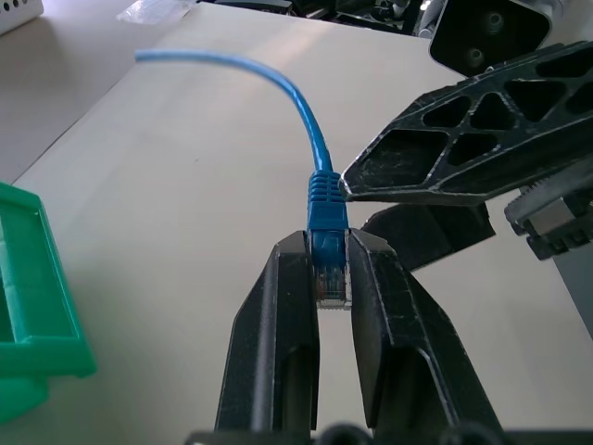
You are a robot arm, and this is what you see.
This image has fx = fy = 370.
1. As seen in the photo, which lies farther from the camera: pixel (21, 231) or pixel (332, 277)?
pixel (21, 231)
2. What's the distance from my viewpoint to pixel (17, 240)?
about 174 millimeters
3. What distance separates pixel (309, 274) from the camera?
about 74 millimeters
4. distance from camera to pixel (344, 297)?
about 92 millimeters
